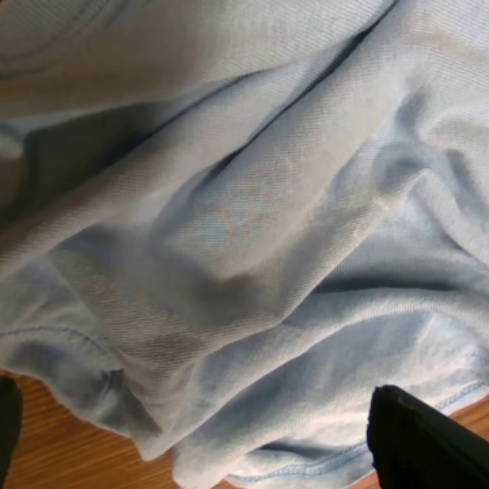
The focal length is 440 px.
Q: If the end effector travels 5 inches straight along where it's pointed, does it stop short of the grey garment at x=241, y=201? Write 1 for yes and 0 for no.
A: 0
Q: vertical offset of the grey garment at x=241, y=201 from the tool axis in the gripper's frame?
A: up: 0.9 inches
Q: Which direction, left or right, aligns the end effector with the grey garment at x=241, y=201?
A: right
